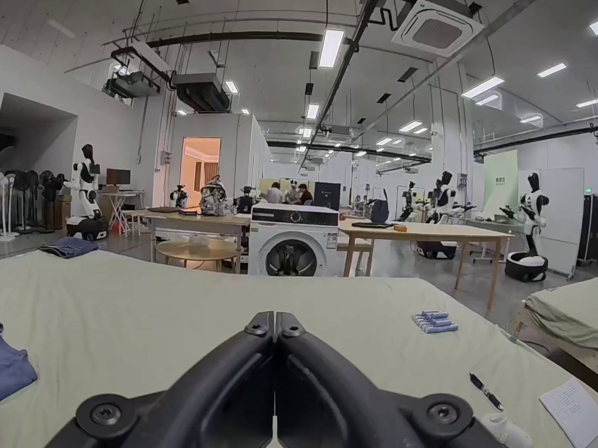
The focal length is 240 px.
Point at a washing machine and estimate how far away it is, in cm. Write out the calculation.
Pixel: (291, 240)
Edge pixels: (248, 237), (336, 244)
Size in the image = √((336 - 248)² + (244 - 237)²) = 88 px
Actual size ≈ 59.2 cm
Depth = focal length · actual size / size in the image = 240 · 59.2 / 88 = 161.5 cm
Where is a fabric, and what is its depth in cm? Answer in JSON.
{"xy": [94, 325], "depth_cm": 49.9}
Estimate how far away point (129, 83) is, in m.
4.719
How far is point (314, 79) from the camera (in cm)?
799.9
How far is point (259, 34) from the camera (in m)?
3.628
